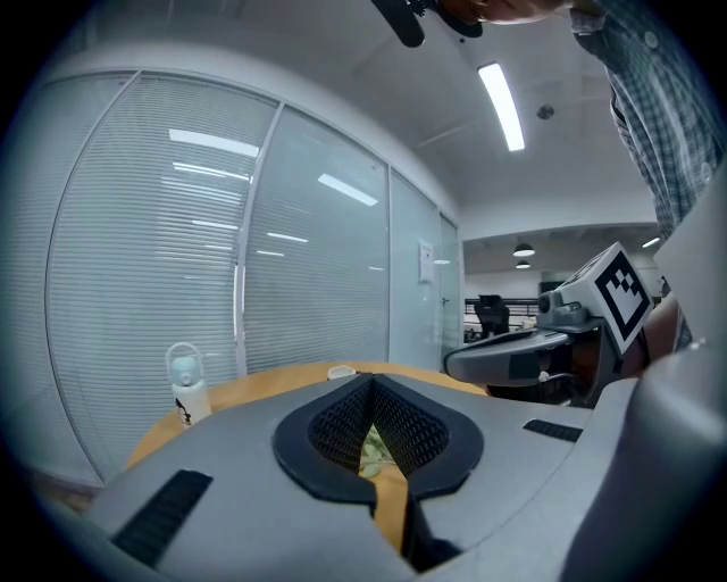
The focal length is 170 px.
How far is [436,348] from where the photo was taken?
2.060m

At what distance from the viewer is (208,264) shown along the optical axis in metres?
0.591

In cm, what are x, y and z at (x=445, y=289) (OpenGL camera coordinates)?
(109.2, 1.6, -225.1)

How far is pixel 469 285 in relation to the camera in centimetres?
478.1

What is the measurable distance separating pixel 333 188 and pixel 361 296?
77.0cm

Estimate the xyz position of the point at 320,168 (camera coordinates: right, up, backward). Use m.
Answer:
(-0.303, 0.801, -0.971)

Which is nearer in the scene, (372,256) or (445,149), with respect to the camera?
(372,256)

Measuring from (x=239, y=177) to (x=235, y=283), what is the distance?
0.536 metres

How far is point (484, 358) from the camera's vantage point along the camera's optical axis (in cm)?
11.2

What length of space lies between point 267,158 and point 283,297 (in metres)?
0.787

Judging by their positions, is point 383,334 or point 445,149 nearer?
point 383,334

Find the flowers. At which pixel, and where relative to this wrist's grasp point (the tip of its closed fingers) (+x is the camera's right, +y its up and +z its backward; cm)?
(372, 449), offset (0.3, -29.0, -18.1)

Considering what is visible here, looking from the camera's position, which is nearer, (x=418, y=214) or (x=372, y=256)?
(x=372, y=256)

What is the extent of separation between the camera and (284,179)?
2.676ft

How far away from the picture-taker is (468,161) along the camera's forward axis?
2.441m

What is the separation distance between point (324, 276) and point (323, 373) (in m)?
0.547

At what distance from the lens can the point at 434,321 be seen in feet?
6.540

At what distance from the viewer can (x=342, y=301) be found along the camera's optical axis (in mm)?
1092
